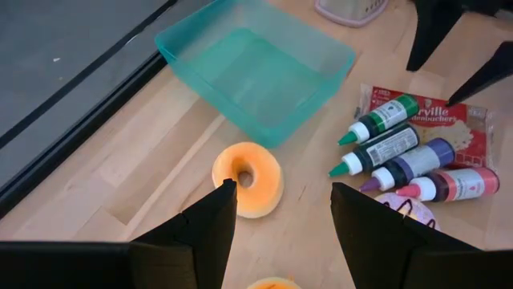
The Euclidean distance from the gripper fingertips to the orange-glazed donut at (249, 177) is 22.6 cm.
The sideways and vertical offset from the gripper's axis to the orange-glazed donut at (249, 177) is 2.3 cm left and 9.5 cm down.
